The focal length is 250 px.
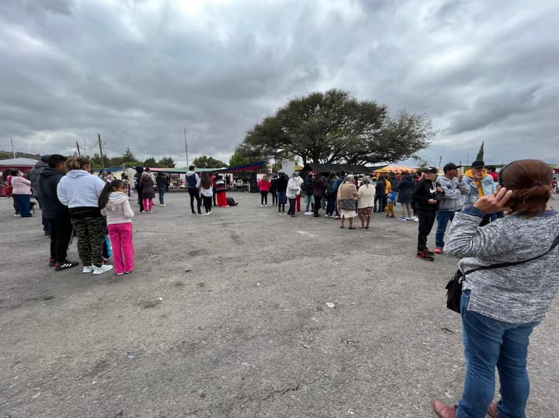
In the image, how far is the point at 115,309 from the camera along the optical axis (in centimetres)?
300

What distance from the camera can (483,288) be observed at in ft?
4.54

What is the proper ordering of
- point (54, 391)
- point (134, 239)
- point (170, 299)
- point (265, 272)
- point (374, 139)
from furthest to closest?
point (374, 139) → point (134, 239) → point (265, 272) → point (170, 299) → point (54, 391)

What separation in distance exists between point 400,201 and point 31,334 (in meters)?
10.1

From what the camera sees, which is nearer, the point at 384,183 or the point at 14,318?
the point at 14,318

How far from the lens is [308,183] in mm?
10258

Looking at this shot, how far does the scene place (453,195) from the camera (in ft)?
16.2

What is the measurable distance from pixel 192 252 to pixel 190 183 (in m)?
5.04

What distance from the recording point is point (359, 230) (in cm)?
739

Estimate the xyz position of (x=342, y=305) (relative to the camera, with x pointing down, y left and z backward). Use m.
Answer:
(1.18, -0.77, -3.09)

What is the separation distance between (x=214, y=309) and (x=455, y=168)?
478 centimetres

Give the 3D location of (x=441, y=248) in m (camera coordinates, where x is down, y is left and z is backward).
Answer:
(0.82, -3.38, -5.29)

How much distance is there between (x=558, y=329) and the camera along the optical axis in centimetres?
262

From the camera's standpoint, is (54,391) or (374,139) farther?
(374,139)

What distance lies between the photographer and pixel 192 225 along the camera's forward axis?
25.8 ft

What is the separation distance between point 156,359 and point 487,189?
5823 mm

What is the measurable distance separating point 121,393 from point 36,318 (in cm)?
183

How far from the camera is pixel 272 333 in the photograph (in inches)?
100.0

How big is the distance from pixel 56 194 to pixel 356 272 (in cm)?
502

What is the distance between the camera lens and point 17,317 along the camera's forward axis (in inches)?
112

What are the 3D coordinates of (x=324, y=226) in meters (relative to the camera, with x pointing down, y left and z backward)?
(0.55, -1.42, -7.96)

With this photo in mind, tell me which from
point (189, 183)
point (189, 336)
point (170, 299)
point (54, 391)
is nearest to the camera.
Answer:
point (54, 391)

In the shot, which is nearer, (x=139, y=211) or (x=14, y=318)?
(x=14, y=318)
